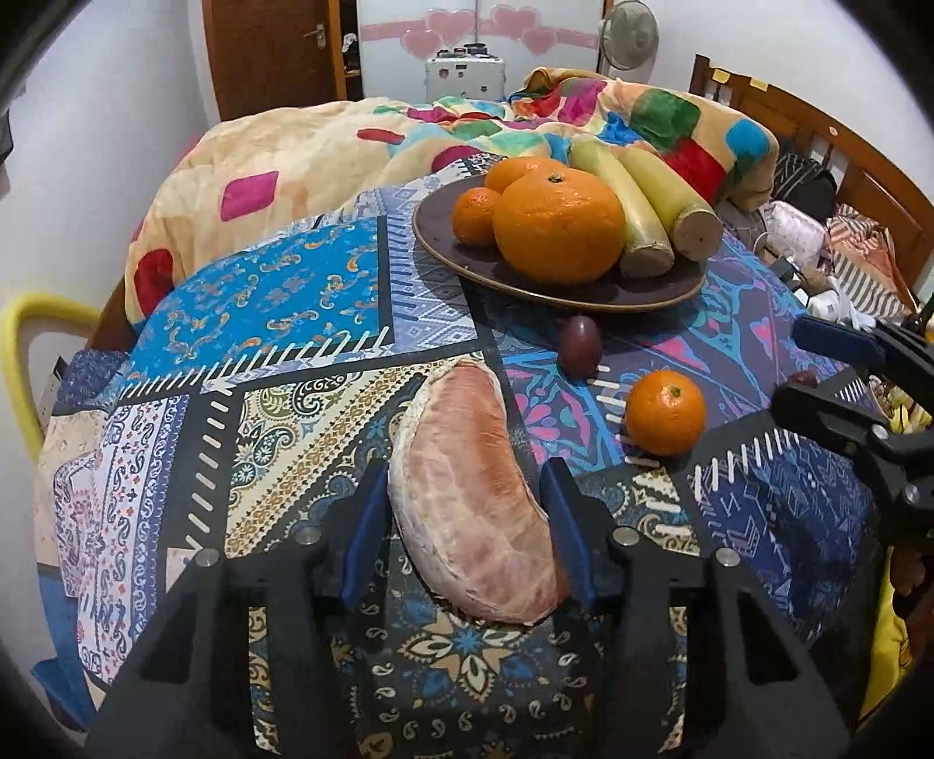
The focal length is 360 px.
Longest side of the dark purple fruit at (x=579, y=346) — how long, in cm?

Estimated 3 centimetres.

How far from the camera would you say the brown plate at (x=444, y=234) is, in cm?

Estimated at 21 centimetres.

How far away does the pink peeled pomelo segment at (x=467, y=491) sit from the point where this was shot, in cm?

Maybe 10 centimetres.

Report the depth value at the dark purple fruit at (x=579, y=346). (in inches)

Estimated at 6 inches.

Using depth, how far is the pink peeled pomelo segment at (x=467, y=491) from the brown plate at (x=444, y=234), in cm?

About 16 centimetres.

